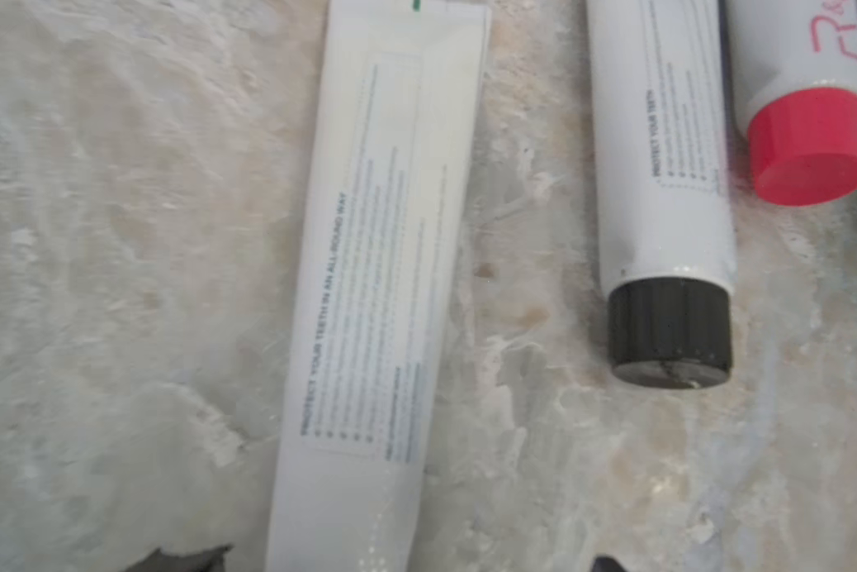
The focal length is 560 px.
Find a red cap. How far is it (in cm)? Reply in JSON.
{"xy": [810, 148], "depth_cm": 13.9}
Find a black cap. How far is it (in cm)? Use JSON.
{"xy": [671, 333], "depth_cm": 12.2}
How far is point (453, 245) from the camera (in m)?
0.14
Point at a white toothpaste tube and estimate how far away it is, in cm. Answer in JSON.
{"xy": [374, 275], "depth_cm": 12.9}
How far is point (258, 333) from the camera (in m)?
0.13
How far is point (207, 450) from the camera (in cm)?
12.6
